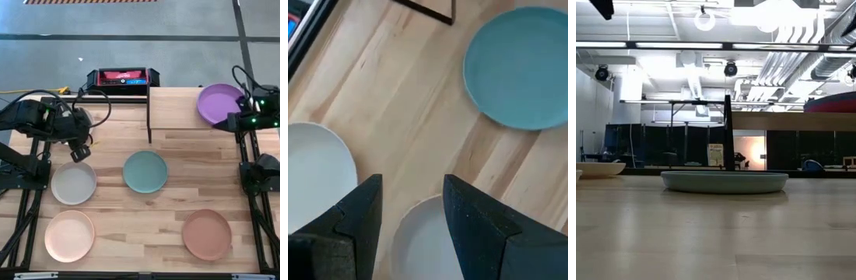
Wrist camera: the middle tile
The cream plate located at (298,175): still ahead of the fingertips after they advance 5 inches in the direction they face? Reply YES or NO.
YES.
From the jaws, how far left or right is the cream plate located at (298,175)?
The left/right gap between the gripper fingers and the cream plate located at (298,175) measures 0.174 metres left.
